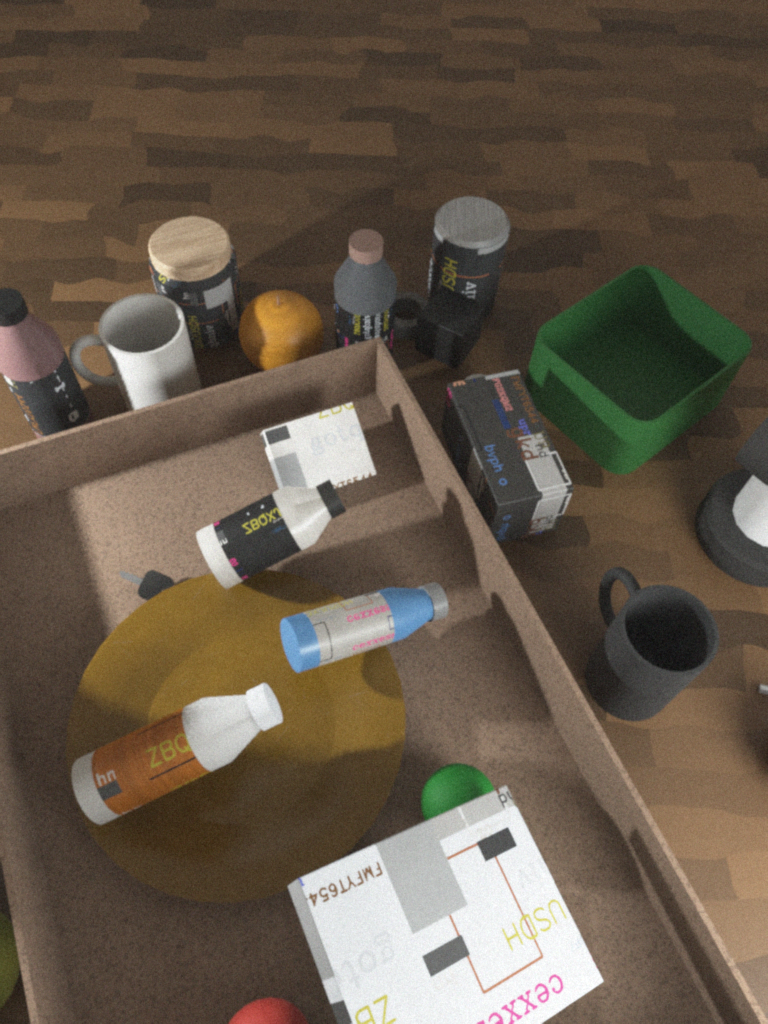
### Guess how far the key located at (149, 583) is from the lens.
689 mm.

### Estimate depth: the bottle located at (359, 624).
617 mm.

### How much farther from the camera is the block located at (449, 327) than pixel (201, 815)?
200 mm.

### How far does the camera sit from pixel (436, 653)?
680 mm.

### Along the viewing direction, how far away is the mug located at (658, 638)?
664 mm.

